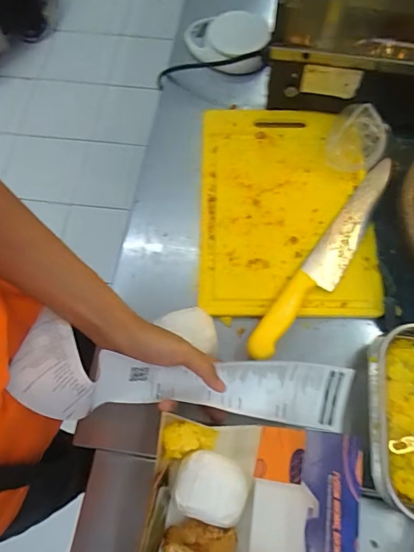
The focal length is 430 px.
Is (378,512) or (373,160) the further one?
(373,160)

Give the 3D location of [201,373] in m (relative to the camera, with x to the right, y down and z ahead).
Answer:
(-0.005, 0.100, 0.442)

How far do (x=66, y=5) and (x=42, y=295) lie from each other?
1.87m

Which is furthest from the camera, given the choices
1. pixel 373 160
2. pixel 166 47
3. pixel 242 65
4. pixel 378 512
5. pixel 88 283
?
pixel 166 47

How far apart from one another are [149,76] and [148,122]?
171mm

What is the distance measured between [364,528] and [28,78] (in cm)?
188.8

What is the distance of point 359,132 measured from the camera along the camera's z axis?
63.0cm

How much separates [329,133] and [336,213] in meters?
0.14

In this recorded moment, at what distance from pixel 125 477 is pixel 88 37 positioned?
6.000 feet

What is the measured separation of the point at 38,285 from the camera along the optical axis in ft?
1.41

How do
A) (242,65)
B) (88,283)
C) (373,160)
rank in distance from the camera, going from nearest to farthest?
1. (88,283)
2. (373,160)
3. (242,65)

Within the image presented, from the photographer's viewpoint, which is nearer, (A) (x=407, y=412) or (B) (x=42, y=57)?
(A) (x=407, y=412)

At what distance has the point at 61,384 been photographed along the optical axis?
1.313 feet

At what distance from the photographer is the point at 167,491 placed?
479mm

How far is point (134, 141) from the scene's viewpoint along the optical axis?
1679 millimetres

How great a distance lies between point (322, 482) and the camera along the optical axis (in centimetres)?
39.9

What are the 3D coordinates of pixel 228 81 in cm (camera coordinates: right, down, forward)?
(3.8, -33.7, 75.0)

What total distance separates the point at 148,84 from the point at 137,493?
5.047ft

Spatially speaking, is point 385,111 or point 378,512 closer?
point 378,512

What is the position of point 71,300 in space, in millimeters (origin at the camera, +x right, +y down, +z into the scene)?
(-135, 25, 433)

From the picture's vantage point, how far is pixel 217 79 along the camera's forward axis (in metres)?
0.75

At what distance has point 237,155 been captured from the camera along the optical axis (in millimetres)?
662

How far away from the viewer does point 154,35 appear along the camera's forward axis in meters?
1.78
